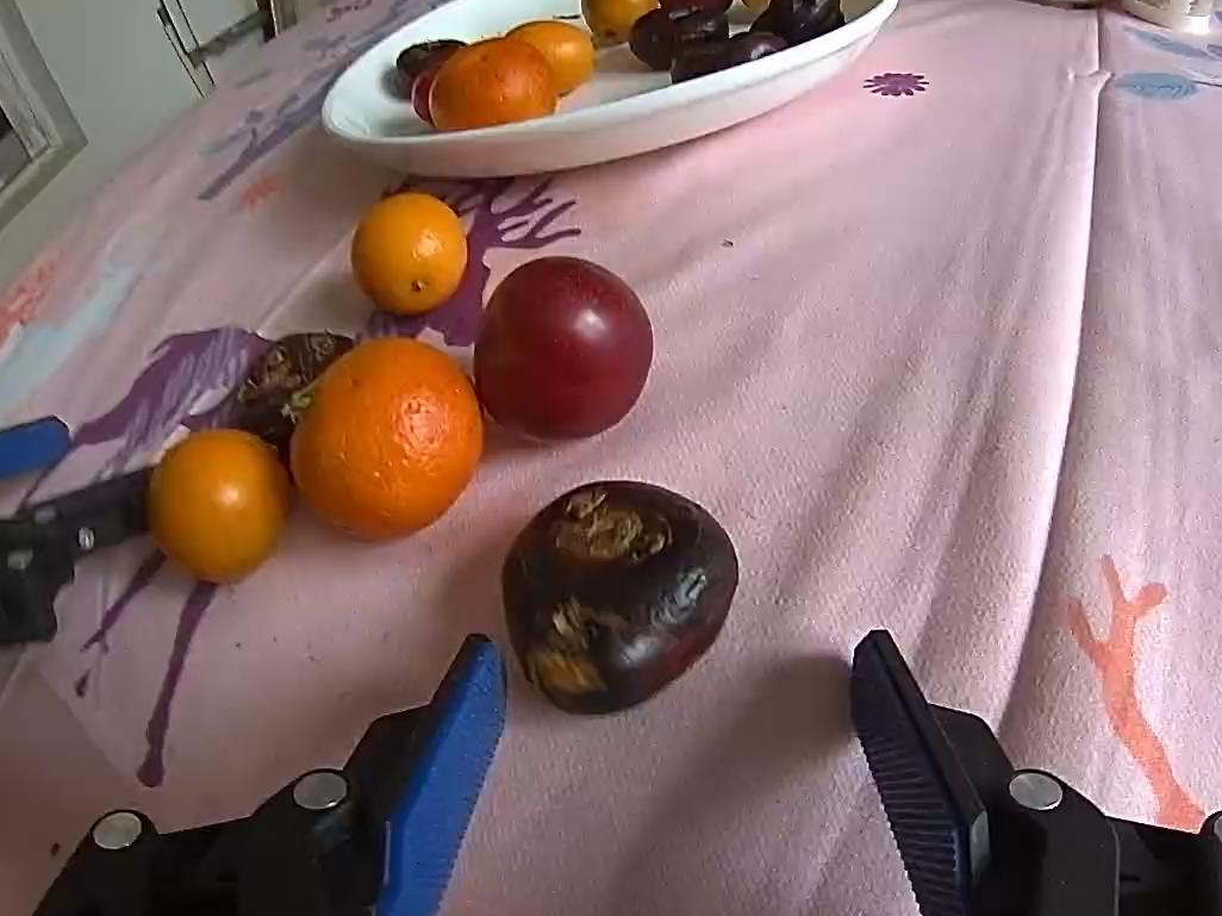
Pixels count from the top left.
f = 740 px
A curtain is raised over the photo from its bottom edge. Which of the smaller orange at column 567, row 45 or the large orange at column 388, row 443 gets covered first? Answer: The large orange
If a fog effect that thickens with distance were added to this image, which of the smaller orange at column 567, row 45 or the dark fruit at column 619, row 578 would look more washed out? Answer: The smaller orange
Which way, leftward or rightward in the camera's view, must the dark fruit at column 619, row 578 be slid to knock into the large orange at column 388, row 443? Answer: Leftward
